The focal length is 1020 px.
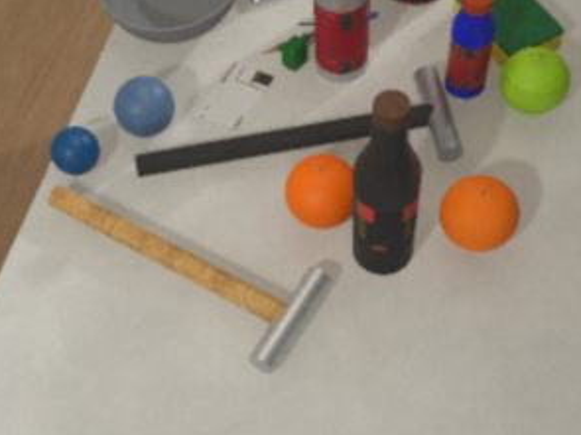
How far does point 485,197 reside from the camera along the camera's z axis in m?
0.974

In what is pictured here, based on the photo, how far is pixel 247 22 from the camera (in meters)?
1.198

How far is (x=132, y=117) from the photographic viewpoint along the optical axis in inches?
42.03

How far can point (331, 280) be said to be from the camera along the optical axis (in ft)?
3.322

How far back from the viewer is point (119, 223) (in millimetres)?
1029

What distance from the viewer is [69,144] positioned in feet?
3.452

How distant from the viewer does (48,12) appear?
225.8 centimetres

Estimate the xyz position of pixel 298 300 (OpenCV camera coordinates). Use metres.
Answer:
(0.007, 0.078, 0.973)

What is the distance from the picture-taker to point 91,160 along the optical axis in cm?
106.5

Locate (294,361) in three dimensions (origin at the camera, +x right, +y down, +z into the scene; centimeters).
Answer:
(0.3, 13.6, 96.8)

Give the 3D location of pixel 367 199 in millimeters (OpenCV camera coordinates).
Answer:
(66, -16, 909)

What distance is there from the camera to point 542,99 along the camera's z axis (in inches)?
41.86
